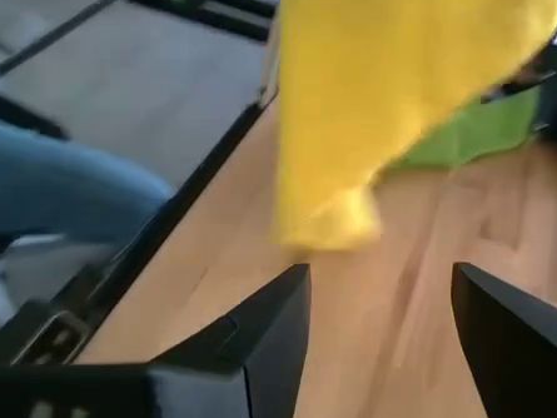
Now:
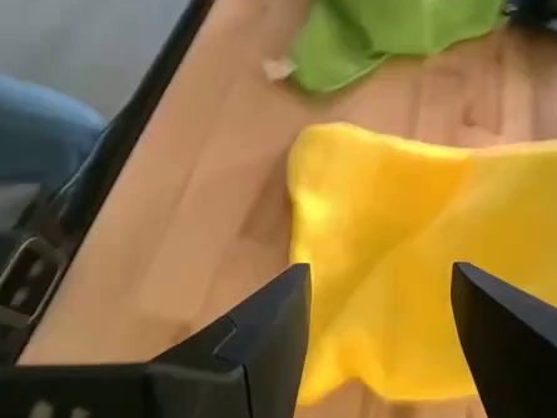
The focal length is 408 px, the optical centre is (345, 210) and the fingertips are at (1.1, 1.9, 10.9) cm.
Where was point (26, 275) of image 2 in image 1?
[52, 342]
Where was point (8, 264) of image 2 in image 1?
[37, 332]
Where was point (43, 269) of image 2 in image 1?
[67, 338]
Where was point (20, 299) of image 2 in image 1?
[42, 363]
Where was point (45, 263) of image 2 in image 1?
[70, 332]
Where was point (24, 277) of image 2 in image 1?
[50, 343]
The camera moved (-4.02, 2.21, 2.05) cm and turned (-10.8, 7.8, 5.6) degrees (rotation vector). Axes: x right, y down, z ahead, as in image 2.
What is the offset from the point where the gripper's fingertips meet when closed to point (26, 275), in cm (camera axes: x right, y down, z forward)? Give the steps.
Same point in image 1: (52, 342)
Lens distortion: small
Corrected for the turn = (52, 342) rotated by (10.8, -7.8, -5.6) degrees = (-11, 303)
Parallax in x = -11 - 26 = -37 px
Pixels from centre = -11 - 345 = -356 px
Depth = (focal length * move right - pixels from centre * move ahead) / parallax = (408 * (-4.02) - (-356) * 2.05) / (-37) = (-1640.16 - (-729.8)) / (-37) = -910.36 / (-37) = 24.6 cm
Right of the camera: about -19.5 cm
Down from the camera: about 4.0 cm
Offset = (right, down, depth) - fingertips = (-19.5, 4.0, 24.6) - (1.1, 1.9, 10.9) = (-20.6, 2.1, 13.7) cm
Would the fingertips close on that exact spot? no
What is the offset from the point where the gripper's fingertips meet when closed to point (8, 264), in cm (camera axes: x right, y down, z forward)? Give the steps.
Same point in image 1: (37, 332)
Lens distortion: small
Corrected for the turn = (37, 332) rotated by (10.8, -7.8, -5.6) degrees = (-31, 295)
Parallax in x = -31 - 8 = -39 px
Pixels from centre = -31 - 345 = -376 px
Depth = (focal length * move right - pixels from centre * move ahead) / parallax = (408 * (-4.02) - (-376) * 2.05) / (-39) = (-1640.16 - (-770.8)) / (-39) = -869.36 / (-39) = 22.3 cm
Right of the camera: about -18.7 cm
Down from the camera: about 3.0 cm
Offset = (right, down, depth) - fingertips = (-18.7, 3.0, 22.3) - (1.1, 1.9, 10.9) = (-19.8, 1.1, 11.4) cm
Would the fingertips close on that exact spot? no
